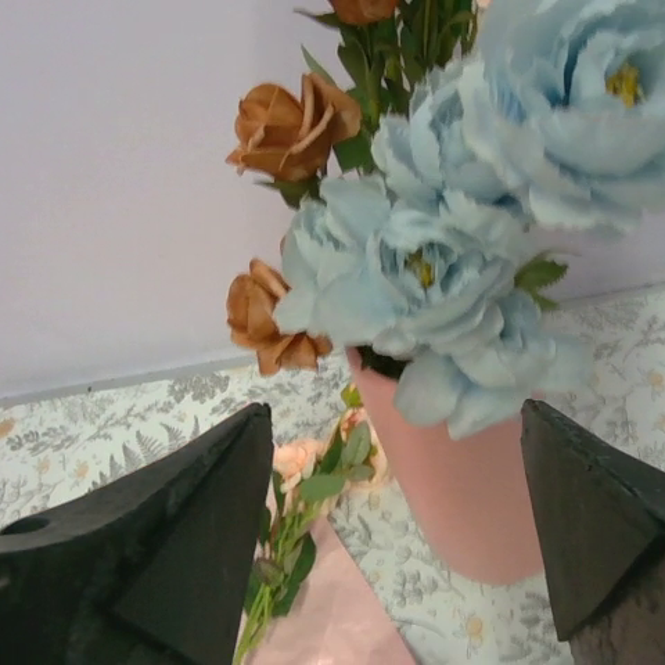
The arm's lateral step to align the jaws with the vase is 0.035 metres right.
Along where the gripper points, the separation between its tips and the vase is 0.075 metres.
